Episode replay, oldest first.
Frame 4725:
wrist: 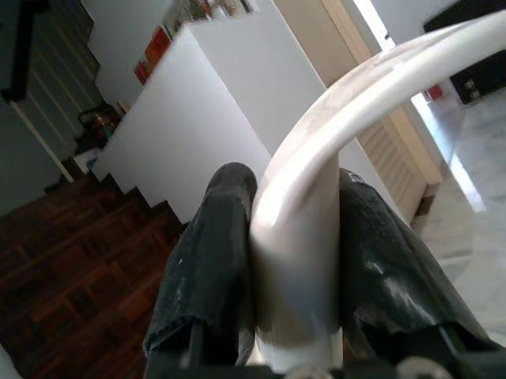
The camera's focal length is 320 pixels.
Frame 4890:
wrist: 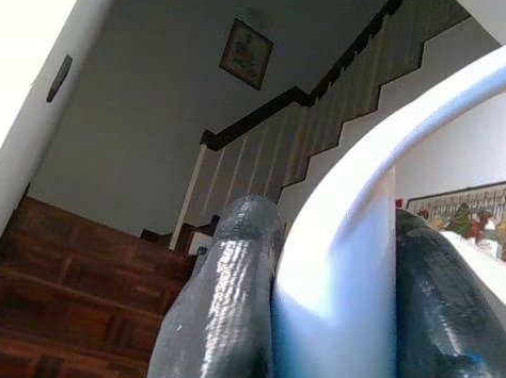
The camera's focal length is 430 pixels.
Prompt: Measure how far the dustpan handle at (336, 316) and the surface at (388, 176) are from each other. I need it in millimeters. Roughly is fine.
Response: 23mm.

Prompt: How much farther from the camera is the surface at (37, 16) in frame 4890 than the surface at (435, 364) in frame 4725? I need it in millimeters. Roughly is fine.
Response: 608mm.

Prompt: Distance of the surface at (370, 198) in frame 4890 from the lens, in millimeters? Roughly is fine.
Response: 65mm.

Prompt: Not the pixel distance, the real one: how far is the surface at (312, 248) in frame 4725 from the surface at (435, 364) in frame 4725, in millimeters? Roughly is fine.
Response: 30mm.

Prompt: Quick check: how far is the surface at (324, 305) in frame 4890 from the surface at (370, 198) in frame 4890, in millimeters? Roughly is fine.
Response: 17mm.

